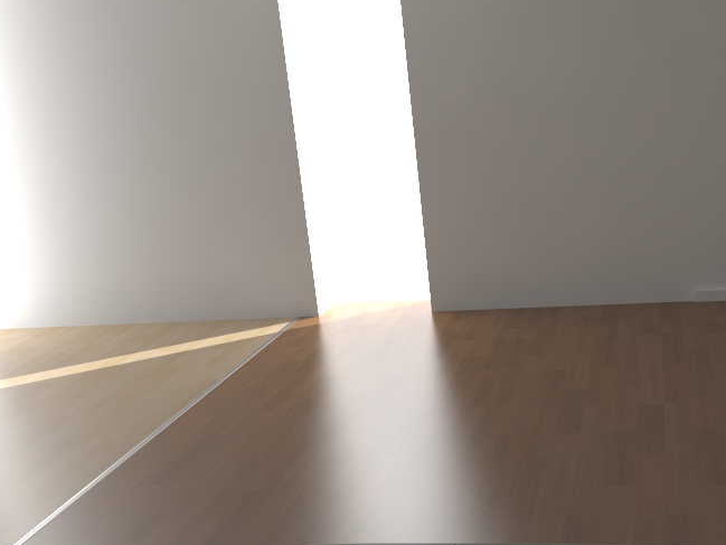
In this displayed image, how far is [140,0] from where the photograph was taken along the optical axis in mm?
5886

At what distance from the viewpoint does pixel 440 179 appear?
18.5ft

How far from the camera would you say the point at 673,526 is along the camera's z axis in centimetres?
295

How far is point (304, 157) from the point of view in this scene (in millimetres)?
5943

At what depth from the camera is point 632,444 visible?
3588 mm

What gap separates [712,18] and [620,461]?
2689 millimetres

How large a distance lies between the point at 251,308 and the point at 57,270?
4.28ft

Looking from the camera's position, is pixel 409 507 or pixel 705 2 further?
pixel 705 2

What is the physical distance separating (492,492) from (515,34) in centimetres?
287

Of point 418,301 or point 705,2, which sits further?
point 418,301

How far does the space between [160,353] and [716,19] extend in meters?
3.48

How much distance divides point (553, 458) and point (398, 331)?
201cm

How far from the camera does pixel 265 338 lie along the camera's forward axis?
567 cm

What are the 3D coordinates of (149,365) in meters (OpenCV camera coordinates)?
(-1.14, 0.50, 5.41)

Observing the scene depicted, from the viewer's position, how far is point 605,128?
5.32m

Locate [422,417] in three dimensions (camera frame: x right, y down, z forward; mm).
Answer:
(248, 609, 4132)

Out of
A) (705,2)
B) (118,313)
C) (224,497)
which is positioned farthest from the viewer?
(118,313)

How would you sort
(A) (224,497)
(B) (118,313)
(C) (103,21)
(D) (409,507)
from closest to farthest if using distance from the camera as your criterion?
(D) (409,507) < (A) (224,497) < (C) (103,21) < (B) (118,313)

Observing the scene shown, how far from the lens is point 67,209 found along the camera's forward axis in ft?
20.8

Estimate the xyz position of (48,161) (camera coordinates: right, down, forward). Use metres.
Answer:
(-1.93, -0.68, 6.29)

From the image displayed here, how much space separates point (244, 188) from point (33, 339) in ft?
5.39

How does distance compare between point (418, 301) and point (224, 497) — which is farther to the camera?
point (418, 301)

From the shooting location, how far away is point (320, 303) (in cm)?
607
